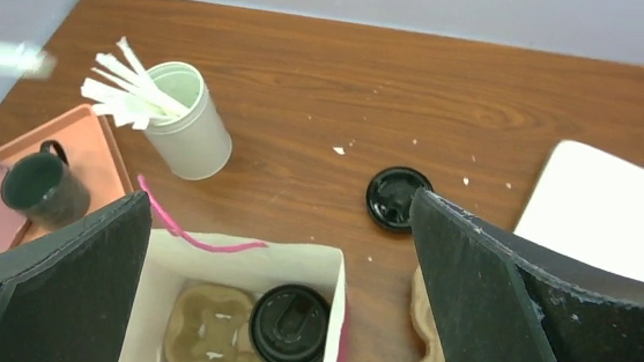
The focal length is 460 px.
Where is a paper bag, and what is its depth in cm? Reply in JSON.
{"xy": [175, 265], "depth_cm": 50.6}
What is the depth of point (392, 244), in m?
0.610
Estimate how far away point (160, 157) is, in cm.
73.6
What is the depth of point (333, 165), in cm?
68.4
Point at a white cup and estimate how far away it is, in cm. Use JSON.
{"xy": [193, 143], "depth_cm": 62.8}
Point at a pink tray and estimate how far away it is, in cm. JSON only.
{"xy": [84, 135], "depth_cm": 76.2}
